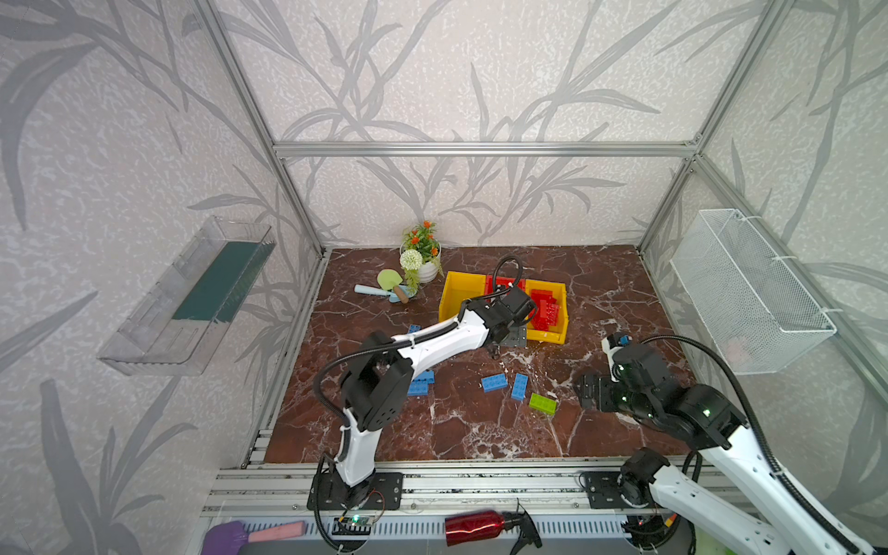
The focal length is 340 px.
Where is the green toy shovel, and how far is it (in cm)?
(387, 280), 113.6 cm
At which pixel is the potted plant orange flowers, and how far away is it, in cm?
(420, 255), 101.1 cm
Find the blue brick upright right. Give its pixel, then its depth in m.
(518, 392), 0.881 m
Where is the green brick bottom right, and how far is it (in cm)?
(539, 401), 86.6 cm
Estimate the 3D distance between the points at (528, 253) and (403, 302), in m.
0.48
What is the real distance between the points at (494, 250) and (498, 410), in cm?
56.5
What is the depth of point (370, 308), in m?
1.07
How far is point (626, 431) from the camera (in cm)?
83.7
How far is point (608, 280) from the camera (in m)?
1.14
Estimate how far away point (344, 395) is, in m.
0.52
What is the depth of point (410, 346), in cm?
52.0
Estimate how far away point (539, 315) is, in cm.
98.9
